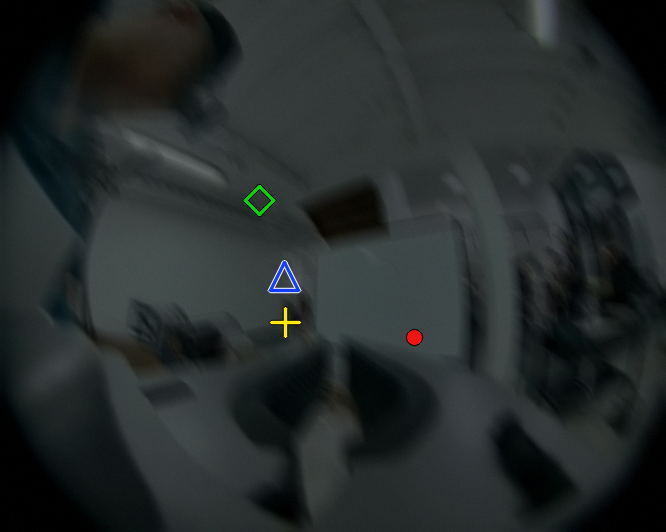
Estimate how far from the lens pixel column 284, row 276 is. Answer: 3.8m.
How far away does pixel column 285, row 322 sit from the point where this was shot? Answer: 3.7m.
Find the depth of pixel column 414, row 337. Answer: 0.9m.
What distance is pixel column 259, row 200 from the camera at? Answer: 2.4m.
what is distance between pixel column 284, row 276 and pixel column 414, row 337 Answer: 3.4m.
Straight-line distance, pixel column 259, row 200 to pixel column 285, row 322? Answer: 2.8m.
